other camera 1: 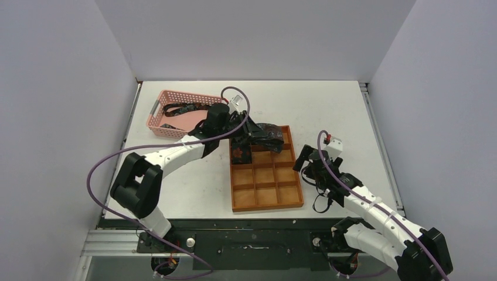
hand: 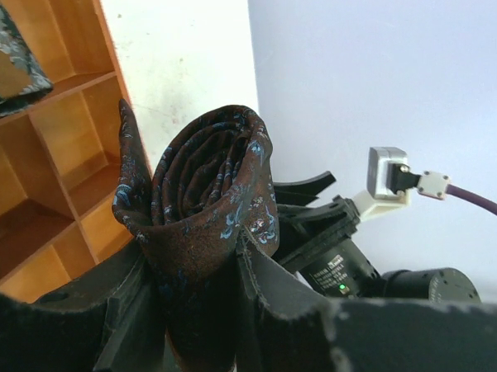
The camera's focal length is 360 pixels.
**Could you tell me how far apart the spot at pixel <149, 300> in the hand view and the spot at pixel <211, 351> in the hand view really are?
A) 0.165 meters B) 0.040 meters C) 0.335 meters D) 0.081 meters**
B

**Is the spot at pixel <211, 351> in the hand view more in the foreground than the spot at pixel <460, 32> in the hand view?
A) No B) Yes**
B

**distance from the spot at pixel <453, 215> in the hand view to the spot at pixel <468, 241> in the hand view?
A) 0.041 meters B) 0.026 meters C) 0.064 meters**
C

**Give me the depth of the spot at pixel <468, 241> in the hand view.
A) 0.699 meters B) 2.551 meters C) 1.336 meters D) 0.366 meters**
A

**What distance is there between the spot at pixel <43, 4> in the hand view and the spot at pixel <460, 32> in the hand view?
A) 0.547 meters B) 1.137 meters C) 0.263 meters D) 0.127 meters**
A

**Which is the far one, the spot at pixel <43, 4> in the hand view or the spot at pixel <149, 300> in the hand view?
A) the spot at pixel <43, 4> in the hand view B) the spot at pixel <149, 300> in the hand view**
A

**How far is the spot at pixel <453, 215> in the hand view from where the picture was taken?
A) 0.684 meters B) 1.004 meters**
A

